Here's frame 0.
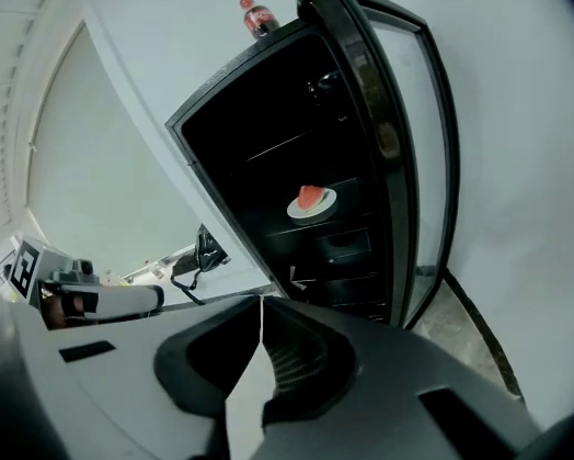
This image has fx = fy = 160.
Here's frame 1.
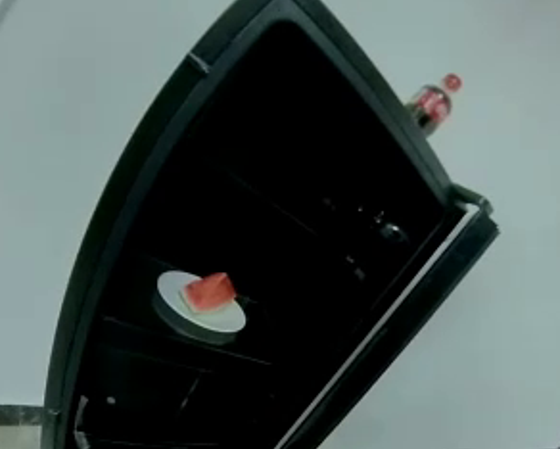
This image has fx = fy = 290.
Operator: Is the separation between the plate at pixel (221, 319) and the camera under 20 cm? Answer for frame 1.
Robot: no
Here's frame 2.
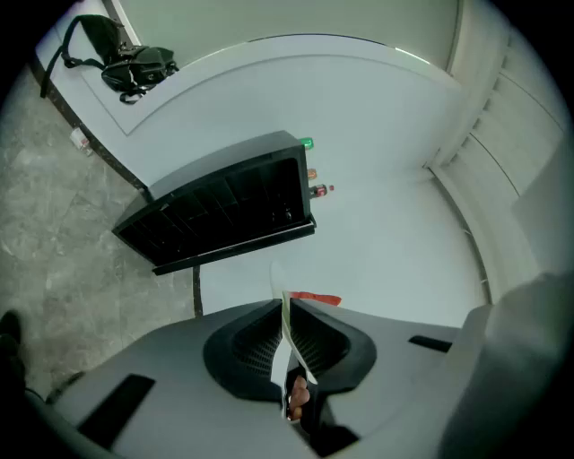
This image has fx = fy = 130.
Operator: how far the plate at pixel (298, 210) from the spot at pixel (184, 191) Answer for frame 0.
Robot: 63.8 cm
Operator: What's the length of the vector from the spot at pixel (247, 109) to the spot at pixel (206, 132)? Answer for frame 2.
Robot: Around 23.5 cm, point to point.
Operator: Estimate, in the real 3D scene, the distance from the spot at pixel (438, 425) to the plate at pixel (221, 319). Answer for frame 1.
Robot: About 61.2 cm apart.
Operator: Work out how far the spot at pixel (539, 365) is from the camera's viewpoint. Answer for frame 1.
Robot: Estimated at 44.2 cm.
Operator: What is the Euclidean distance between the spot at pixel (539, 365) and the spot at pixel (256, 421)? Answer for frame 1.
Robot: roughly 68.2 cm
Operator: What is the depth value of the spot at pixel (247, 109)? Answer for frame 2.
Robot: Maybe 50.6 cm.
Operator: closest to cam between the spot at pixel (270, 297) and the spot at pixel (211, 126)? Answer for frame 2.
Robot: Should be the spot at pixel (211, 126).
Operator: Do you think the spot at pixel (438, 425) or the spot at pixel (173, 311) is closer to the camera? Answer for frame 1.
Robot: Looks like the spot at pixel (173, 311).
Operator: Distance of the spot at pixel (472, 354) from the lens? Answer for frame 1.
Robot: It's 56.2 cm away.
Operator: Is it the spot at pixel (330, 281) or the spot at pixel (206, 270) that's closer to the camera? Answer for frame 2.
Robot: The closer one is the spot at pixel (330, 281).
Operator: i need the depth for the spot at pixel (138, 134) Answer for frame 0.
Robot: It's 58.9 cm away.
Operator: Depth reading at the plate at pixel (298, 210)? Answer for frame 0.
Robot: Estimated at 50.6 cm.
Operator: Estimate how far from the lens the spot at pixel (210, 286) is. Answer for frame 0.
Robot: It's about 115.4 cm away.
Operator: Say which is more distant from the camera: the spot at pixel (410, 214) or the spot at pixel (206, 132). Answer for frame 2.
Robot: I'd go with the spot at pixel (410, 214).
